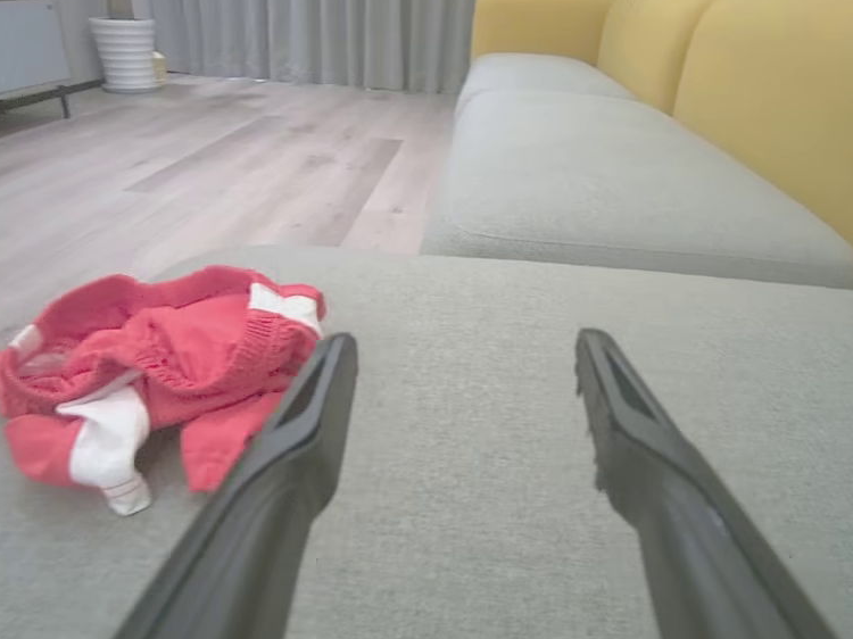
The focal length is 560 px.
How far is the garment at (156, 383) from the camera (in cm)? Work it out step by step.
Actual span ≈ 14.6 cm
Edges: (6, 429), (318, 335)
Span in the image = √((318 − 6)² + (429 − 335)²) = 326 px
Depth = focal length × actual span / span in the image = 560 × 14.6 / 326 = 25.1 cm
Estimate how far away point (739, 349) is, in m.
0.375
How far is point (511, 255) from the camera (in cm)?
66.1
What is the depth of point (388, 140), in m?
2.419
